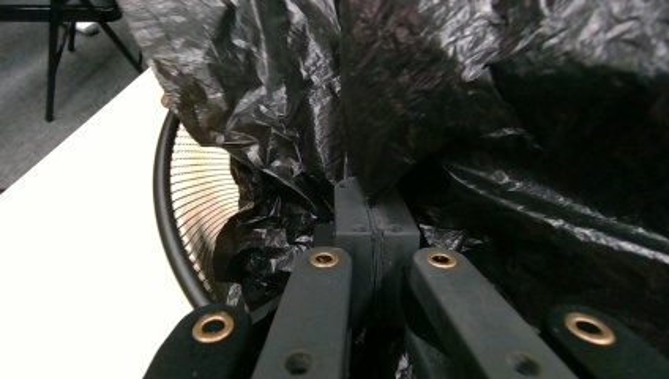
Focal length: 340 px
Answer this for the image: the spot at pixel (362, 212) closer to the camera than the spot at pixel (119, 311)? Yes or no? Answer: yes
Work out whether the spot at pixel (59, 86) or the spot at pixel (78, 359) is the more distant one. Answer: the spot at pixel (59, 86)
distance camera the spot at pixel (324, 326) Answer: about 0.055 metres
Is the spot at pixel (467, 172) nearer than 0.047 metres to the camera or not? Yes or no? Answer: no
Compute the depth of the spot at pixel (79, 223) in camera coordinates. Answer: about 0.414 metres
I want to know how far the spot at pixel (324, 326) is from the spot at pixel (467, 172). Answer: about 0.056 metres
